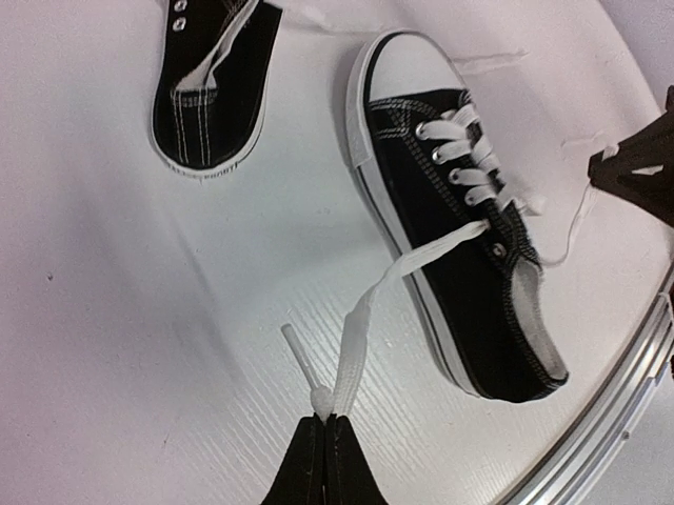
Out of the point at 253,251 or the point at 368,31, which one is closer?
the point at 253,251

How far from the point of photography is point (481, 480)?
0.226 meters

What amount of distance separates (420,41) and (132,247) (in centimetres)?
21.9

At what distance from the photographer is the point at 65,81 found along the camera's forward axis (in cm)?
17.8

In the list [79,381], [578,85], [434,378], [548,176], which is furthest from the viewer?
[578,85]

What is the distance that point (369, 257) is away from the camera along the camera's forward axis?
21.9 cm

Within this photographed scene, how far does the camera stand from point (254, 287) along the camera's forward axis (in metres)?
0.199

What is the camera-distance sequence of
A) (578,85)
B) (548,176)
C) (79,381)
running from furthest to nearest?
(578,85), (548,176), (79,381)

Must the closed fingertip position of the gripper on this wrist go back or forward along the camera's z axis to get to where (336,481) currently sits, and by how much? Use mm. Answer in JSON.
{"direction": "back", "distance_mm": 31}

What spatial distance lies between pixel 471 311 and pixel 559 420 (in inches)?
7.34

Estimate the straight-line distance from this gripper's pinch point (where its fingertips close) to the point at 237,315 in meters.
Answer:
0.115

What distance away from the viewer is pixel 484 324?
0.191m

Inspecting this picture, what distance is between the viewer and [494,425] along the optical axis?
23.3cm

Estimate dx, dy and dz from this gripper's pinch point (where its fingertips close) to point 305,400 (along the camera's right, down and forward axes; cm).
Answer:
(-1.3, 4.0, 10.7)

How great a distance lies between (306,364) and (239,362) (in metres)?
0.039

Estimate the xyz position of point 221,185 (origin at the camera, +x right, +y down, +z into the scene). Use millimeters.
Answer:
(-62, -35, 200)

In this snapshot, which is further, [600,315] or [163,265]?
[600,315]

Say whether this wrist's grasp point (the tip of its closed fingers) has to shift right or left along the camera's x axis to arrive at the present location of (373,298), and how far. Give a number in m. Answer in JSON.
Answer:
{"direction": "right", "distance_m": 0.027}

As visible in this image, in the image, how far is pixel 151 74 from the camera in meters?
0.194

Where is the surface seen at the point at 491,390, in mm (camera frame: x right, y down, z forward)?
(101, 89, 193)

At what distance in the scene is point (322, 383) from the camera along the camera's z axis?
0.204 m

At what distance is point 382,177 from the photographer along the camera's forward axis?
0.199m

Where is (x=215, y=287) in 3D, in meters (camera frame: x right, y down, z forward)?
(-0.063, 0.023, 0.194)

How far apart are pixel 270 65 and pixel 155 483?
0.278 m

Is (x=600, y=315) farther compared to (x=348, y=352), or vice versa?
(x=600, y=315)

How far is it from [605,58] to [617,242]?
268 mm

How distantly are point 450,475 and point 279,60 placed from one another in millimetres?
320
